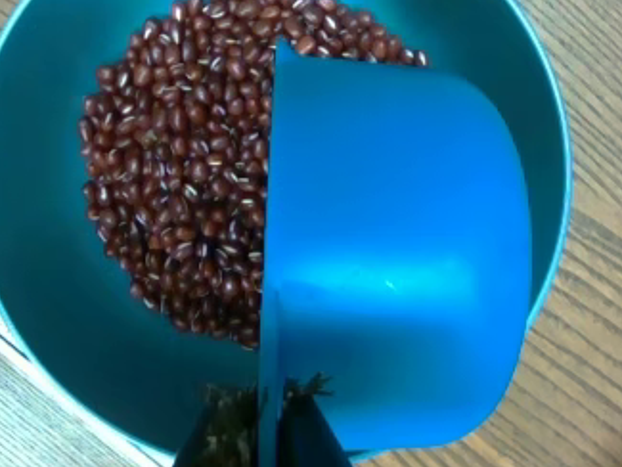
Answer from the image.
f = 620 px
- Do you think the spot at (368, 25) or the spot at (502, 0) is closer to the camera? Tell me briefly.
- The spot at (502, 0), I think.
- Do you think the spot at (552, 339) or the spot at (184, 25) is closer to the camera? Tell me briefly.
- The spot at (184, 25), I think.
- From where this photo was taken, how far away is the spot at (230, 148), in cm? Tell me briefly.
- 20.9 cm, roughly.
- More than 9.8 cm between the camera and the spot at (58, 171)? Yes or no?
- yes
